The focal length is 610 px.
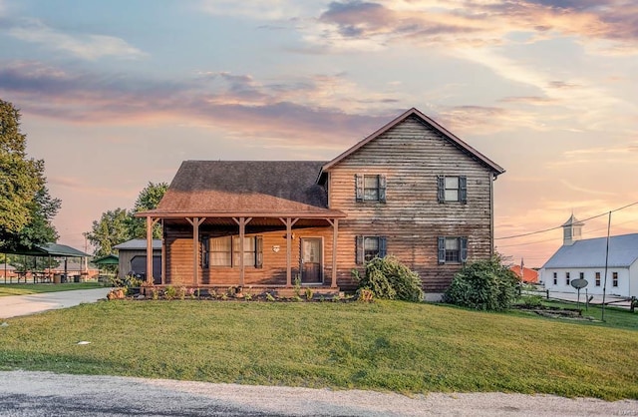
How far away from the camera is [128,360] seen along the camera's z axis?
11.2 m

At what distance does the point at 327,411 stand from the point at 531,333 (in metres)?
8.70

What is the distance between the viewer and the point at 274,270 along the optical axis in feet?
79.9

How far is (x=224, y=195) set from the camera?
24578 millimetres

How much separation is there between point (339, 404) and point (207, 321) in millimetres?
7791

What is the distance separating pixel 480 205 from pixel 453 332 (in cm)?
1054

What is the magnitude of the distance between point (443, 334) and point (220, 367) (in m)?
5.99

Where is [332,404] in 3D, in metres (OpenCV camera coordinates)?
(0.19, 2.80, 8.69)

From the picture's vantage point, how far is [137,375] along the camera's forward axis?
1023cm

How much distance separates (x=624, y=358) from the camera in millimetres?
12727

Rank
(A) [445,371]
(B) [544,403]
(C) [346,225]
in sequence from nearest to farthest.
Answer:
(B) [544,403] → (A) [445,371] → (C) [346,225]

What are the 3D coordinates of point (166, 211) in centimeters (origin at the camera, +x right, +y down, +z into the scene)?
(-557, 13, 2228)

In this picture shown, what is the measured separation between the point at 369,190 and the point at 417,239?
273 cm

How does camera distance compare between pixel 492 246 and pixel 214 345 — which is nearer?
pixel 214 345

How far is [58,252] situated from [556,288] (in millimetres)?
46062

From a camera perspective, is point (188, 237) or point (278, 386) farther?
point (188, 237)

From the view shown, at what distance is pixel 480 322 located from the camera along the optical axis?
16.9m

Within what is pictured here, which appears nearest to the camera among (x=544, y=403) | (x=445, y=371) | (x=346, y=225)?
(x=544, y=403)

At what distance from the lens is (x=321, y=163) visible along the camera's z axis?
91.6 ft

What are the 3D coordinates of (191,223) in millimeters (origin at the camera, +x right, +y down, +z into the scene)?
(-4877, 593, 23328)

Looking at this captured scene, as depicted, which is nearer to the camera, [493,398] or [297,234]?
[493,398]

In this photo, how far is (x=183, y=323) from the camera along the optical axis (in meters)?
15.5

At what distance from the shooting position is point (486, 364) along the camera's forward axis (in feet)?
37.9
